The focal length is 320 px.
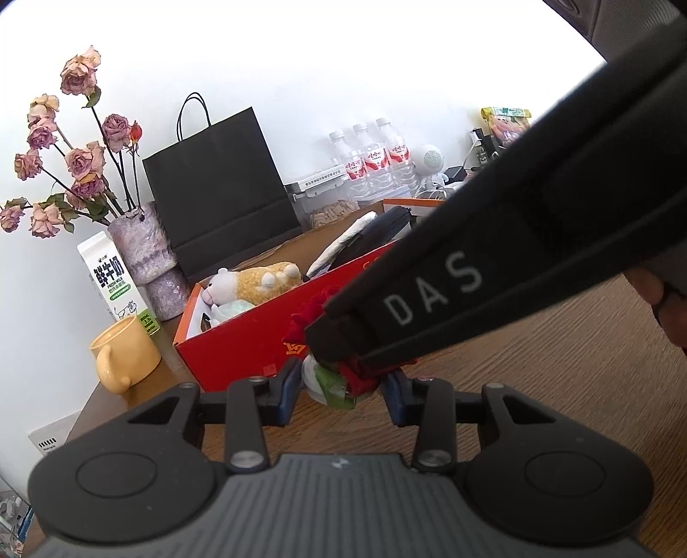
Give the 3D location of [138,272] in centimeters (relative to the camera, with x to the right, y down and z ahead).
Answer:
(-40.5, -2.8, 54.6)

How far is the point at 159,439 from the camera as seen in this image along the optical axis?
0.197ft

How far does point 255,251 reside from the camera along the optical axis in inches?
24.25

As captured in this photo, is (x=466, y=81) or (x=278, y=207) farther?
(x=466, y=81)

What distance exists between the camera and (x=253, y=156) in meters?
0.56

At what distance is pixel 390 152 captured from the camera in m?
0.70

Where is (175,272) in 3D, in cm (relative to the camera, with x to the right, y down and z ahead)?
(-34.3, -2.9, 60.0)

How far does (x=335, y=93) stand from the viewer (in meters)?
0.67

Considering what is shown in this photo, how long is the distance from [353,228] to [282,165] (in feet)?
1.35

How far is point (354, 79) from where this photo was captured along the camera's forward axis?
66.8cm

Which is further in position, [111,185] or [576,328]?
[111,185]

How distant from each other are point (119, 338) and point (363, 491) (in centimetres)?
43.5

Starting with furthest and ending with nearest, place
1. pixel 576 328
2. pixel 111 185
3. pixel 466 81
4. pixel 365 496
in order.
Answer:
pixel 466 81 > pixel 111 185 > pixel 576 328 > pixel 365 496

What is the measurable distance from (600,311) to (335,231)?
1.278 feet

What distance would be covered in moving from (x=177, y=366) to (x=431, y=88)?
0.86 m

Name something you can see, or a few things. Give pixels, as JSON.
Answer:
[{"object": "rose", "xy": [359, 374]}]

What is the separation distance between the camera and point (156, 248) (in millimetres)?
557

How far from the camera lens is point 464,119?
2.520 feet
